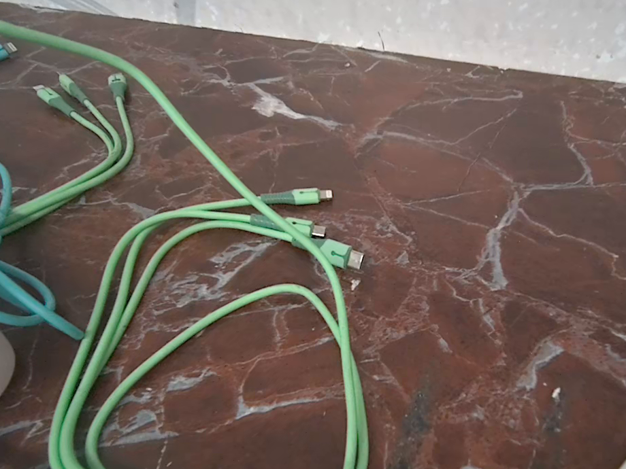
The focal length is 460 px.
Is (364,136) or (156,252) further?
(364,136)

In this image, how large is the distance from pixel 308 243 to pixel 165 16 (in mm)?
347

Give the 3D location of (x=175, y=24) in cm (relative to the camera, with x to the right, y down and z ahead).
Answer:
(-11.1, -16.6, 44.8)

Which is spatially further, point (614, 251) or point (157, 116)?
point (157, 116)

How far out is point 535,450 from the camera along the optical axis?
0.157 metres

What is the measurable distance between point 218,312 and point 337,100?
18.9cm

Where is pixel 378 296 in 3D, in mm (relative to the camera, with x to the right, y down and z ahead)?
(32, 28, 218)

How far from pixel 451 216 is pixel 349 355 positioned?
107 millimetres

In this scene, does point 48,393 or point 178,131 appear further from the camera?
point 178,131

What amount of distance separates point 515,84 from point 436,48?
96 millimetres

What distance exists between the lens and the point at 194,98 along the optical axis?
359 millimetres

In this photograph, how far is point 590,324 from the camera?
0.192 meters

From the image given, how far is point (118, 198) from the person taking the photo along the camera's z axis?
28.5cm

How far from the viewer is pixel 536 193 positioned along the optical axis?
0.852 ft

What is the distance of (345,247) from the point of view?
22.9 cm

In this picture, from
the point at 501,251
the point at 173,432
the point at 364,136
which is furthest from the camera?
the point at 364,136

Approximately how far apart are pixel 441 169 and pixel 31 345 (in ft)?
0.729

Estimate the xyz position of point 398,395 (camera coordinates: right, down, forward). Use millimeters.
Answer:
(35, 62, 180)

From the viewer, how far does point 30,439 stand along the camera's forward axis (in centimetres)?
18.6

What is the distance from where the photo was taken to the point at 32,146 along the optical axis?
326 mm

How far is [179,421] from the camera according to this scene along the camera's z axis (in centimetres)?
18.5

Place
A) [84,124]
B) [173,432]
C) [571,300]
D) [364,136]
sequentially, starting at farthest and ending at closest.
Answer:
[84,124] → [364,136] → [571,300] → [173,432]

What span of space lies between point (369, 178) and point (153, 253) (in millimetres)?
123
